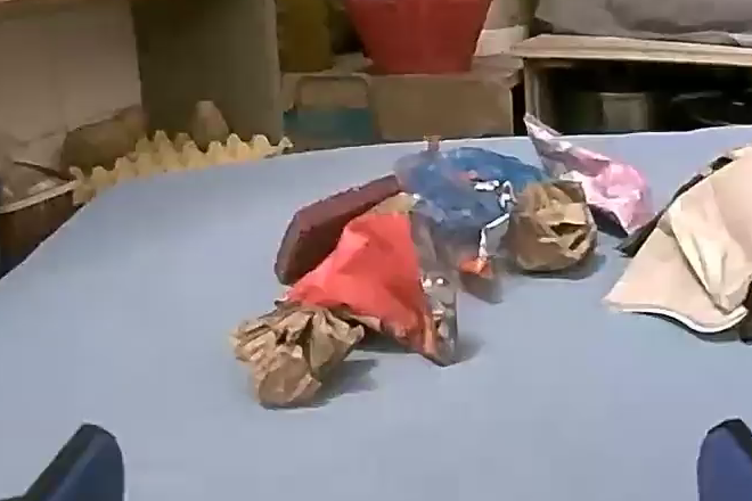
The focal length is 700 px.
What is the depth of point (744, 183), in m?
0.319
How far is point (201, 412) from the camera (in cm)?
29.4
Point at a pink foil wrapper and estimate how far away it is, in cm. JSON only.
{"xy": [594, 174], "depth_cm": 46.0}
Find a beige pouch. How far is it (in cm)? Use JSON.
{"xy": [702, 248], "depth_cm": 33.1}
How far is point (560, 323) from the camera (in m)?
0.347
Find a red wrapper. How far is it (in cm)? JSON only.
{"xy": [377, 288], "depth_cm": 32.5}
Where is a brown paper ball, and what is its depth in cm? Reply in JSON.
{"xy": [294, 351], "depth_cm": 28.4}
